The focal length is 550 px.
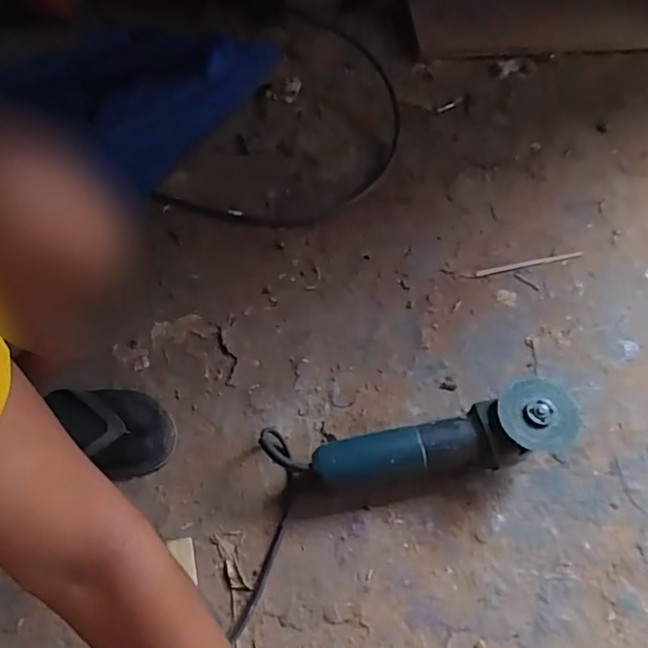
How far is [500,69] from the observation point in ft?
3.12

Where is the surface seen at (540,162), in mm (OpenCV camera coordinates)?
(333, -250, 869)

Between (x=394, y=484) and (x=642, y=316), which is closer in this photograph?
(x=394, y=484)

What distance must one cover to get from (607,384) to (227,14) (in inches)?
31.59

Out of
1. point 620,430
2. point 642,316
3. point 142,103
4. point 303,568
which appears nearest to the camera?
point 303,568

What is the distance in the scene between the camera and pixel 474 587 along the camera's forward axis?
0.59 meters

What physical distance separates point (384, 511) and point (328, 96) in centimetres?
68.5

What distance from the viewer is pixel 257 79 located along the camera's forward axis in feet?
2.91

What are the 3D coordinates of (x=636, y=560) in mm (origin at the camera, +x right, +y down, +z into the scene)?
(336, 256, 605)

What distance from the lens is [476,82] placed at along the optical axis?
93.6 cm

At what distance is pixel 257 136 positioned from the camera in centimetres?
88.0

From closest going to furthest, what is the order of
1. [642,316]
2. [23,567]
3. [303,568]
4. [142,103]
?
[23,567] < [303,568] < [642,316] < [142,103]

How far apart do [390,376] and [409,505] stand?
16.0cm

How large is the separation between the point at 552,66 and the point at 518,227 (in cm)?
37.6

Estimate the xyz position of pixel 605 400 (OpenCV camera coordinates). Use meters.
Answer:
(0.345, 0.095, 0.690)

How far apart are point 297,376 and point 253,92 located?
49.2 centimetres

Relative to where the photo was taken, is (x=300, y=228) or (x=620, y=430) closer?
(x=620, y=430)

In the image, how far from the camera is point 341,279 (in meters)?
0.77

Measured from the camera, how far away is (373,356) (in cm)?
71.4

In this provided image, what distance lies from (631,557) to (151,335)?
24.47 inches

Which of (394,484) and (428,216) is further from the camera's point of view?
(428,216)

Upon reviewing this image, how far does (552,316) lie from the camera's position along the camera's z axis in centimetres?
74.6

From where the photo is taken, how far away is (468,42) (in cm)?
97.1
